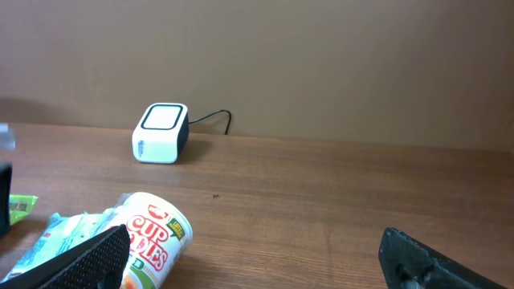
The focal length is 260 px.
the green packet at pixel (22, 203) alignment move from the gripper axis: 32.6 cm left; 15.4 cm down
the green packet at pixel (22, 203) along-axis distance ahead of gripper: 21.8 cm
